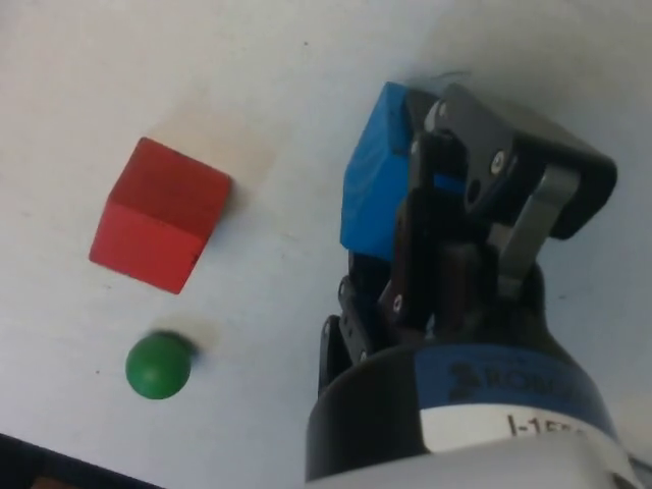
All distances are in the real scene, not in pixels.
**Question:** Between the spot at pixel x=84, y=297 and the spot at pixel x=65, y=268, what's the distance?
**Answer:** 29 millimetres

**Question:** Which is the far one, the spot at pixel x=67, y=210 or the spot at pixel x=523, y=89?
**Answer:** the spot at pixel x=67, y=210

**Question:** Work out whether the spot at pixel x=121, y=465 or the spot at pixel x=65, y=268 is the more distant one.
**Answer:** the spot at pixel x=121, y=465

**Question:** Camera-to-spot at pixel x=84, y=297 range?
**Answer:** 418 millimetres

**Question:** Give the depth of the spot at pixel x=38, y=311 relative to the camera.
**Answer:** 435 millimetres

